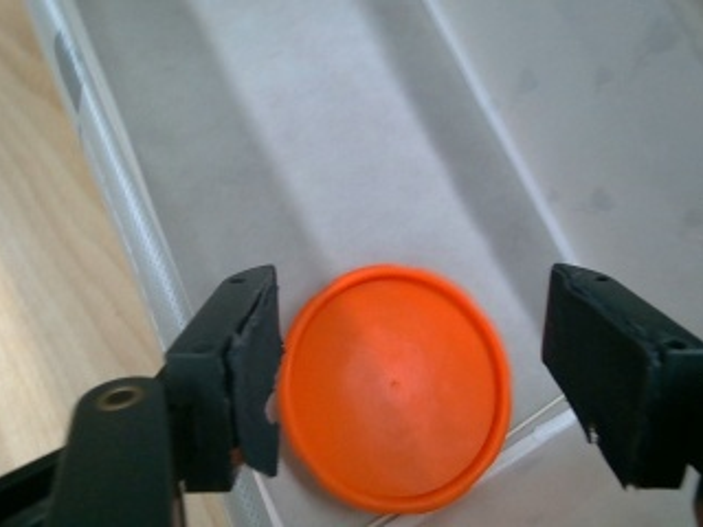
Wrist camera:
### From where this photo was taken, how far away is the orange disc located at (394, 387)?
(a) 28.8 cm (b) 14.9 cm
a

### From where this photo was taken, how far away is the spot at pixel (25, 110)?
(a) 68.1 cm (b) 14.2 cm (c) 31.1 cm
c

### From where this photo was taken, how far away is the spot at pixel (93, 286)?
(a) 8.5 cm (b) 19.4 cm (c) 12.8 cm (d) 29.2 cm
d

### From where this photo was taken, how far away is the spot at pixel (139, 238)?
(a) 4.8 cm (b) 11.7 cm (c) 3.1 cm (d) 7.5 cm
b

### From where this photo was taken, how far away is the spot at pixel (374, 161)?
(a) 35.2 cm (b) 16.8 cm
a

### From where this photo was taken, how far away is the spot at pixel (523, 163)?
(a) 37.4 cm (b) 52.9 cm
a

